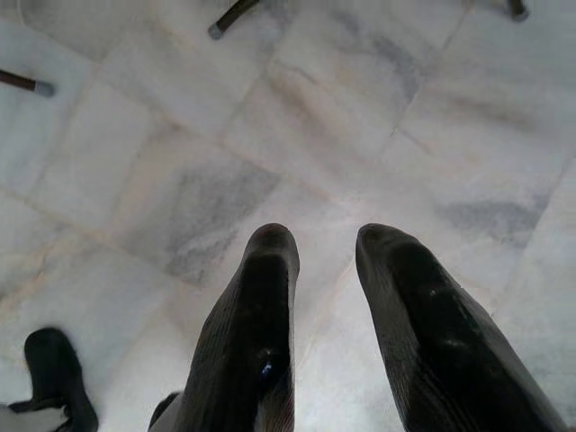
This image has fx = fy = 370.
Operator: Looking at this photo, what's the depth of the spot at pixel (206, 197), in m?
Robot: Approx. 0.687 m
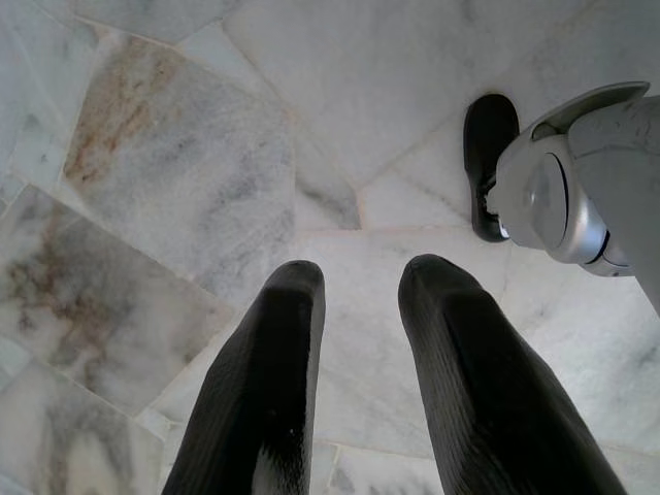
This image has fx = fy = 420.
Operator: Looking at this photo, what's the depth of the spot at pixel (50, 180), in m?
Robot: Approx. 0.751 m
